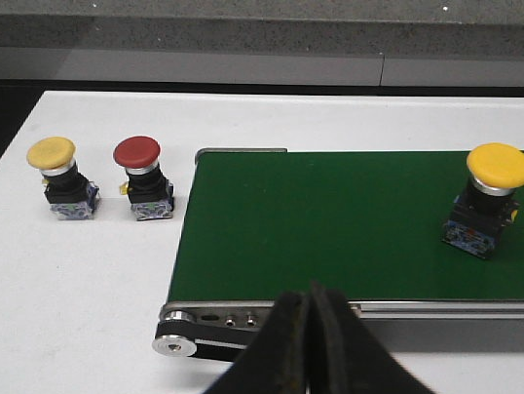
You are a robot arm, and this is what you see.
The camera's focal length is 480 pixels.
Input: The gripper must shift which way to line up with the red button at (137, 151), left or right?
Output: left
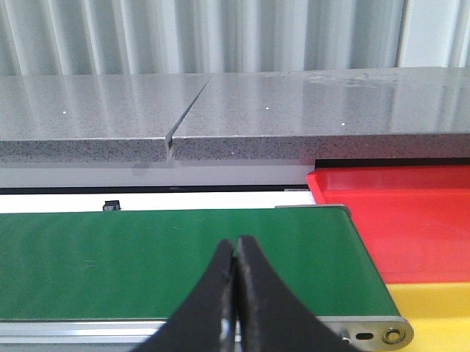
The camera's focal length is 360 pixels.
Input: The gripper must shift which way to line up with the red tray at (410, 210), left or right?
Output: right
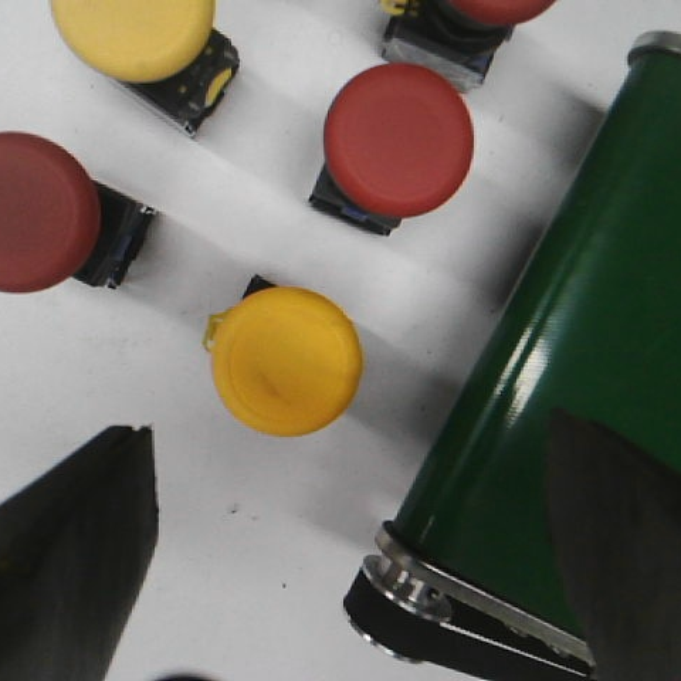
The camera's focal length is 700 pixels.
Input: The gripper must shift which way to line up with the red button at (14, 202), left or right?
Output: left
